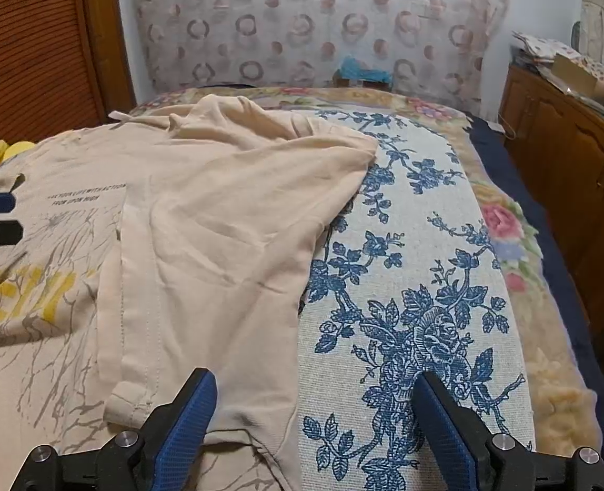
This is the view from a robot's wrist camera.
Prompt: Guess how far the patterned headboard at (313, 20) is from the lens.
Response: roughly 158.9 centimetres

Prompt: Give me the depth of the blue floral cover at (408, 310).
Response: roughly 13.9 centimetres

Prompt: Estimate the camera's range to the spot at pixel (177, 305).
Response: roughly 13.4 centimetres

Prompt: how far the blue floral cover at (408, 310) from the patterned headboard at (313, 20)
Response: roughly 199.5 centimetres

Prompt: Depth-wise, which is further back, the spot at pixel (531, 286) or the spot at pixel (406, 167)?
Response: the spot at pixel (531, 286)

